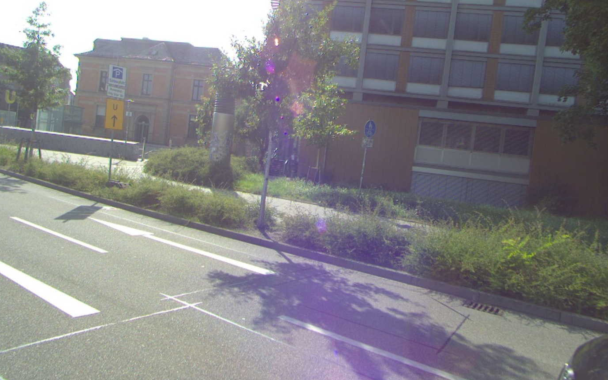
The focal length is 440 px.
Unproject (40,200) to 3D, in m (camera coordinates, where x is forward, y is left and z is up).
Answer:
(10.49, 6.46, -0.24)

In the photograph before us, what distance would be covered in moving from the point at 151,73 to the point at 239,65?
46.3m

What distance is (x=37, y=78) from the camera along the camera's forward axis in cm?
1590

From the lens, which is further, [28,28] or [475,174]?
[475,174]

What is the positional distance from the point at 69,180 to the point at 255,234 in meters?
7.66

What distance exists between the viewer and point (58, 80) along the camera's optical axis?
1564 centimetres

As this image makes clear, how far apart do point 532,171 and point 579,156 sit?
221 centimetres

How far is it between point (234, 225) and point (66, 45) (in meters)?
11.2

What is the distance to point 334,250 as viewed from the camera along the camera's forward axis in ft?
25.8

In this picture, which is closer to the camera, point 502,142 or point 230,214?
point 230,214

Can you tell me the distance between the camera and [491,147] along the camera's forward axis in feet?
75.9

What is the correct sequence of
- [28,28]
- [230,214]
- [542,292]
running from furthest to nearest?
[28,28]
[230,214]
[542,292]

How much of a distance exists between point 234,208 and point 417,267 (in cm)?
441

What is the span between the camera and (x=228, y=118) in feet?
60.8

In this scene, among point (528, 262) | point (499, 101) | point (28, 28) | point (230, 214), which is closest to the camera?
point (528, 262)

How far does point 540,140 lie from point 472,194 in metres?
4.14

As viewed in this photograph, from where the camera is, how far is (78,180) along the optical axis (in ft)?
42.0

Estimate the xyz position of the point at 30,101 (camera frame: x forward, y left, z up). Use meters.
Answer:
(15.92, 10.25, 3.20)

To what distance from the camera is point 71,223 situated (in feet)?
26.6

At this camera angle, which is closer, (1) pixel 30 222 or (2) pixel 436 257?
(2) pixel 436 257

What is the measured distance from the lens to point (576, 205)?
22.2 metres

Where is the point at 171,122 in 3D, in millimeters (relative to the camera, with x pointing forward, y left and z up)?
(51281, 15809, 7757)

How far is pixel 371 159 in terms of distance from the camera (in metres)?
24.2
